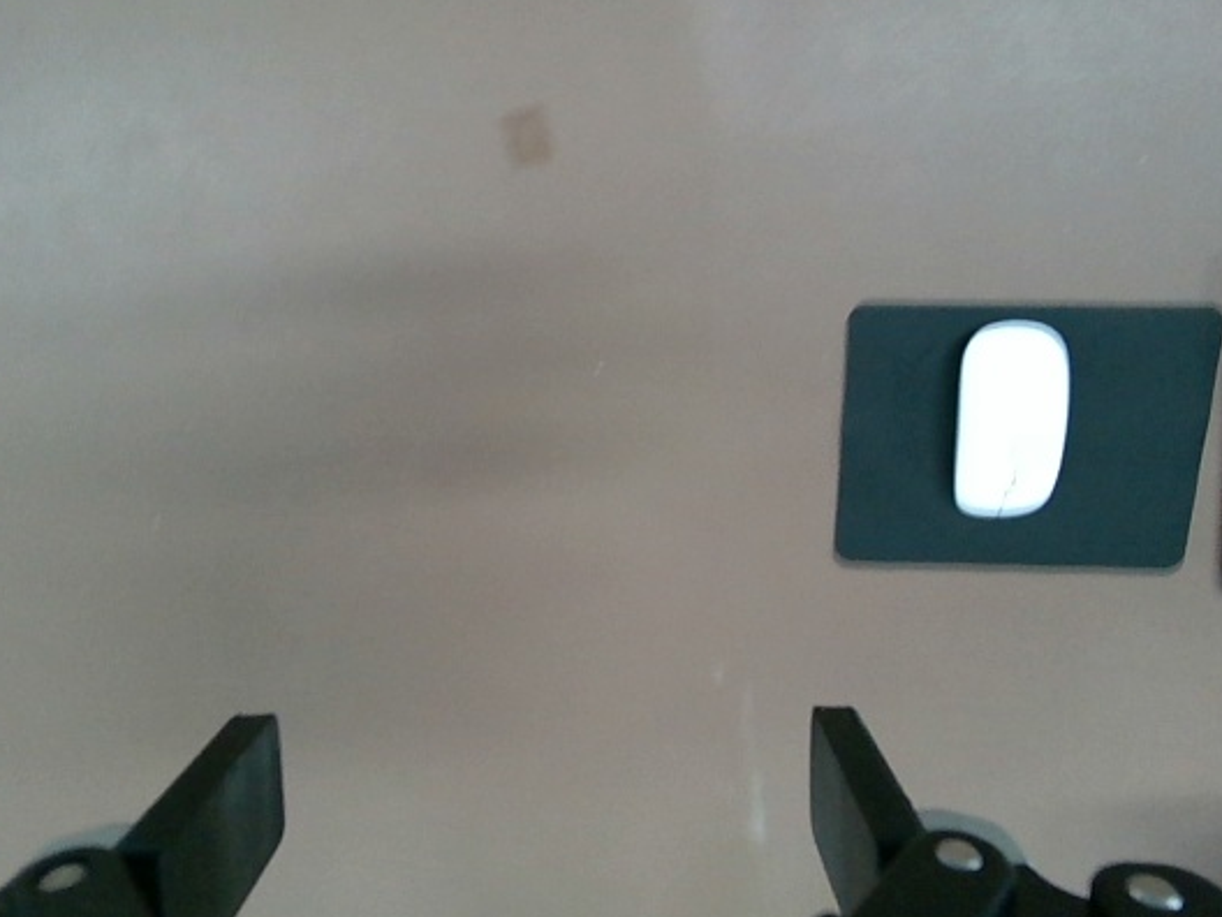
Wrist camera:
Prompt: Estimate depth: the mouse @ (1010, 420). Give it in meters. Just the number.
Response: 0.503

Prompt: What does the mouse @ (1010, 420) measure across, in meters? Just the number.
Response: 0.061

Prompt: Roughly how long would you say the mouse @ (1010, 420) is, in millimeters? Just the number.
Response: 116

